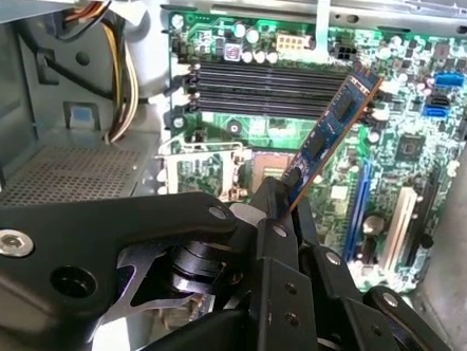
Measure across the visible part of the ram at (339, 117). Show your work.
True span ≈ 5.0 cm
Endpoints: (288, 195), (369, 72)
Apparent span = sqrt((369 - 288)^2 + (195 - 72)^2) = 147 px
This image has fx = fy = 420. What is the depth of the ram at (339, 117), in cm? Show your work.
Depth = focal length * true span / apparent span = 420 * 5.0 / 147 = 14.3 cm
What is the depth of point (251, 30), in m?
0.290
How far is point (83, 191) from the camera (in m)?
0.246
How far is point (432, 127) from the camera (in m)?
0.340
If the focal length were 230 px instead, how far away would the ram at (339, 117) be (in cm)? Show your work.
Depth = focal length * true span / apparent span = 230 * 5.0 / 147 = 7.8 cm
